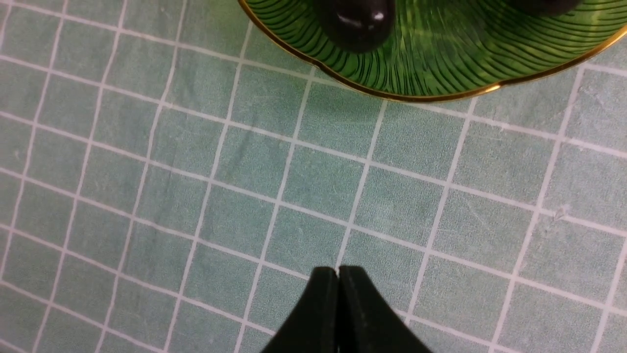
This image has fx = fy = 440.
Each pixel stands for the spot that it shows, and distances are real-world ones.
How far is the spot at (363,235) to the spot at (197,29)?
6.9 inches.

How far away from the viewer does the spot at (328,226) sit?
10.9 inches.

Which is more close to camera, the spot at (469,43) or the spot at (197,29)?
The spot at (469,43).

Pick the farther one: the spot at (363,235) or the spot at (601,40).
The spot at (363,235).

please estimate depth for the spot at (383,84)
9.6 inches.

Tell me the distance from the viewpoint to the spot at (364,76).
9.8 inches.

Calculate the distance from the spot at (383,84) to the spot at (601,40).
4.1 inches.

